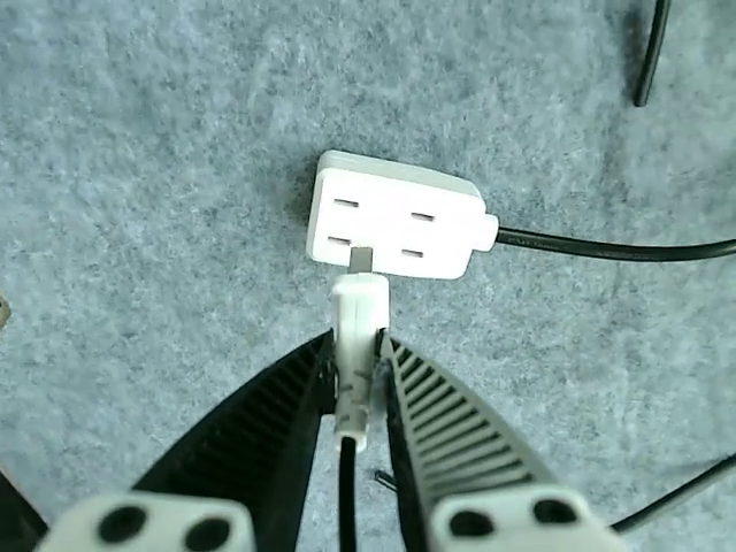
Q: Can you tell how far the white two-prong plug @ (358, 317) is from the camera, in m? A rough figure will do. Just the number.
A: 0.13
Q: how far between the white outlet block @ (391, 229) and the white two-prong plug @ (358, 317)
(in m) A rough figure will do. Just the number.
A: 0.03
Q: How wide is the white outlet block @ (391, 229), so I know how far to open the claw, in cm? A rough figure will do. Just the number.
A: 3
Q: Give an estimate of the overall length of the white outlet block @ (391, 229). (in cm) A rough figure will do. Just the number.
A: 6
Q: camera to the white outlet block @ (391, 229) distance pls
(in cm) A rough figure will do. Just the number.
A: 15
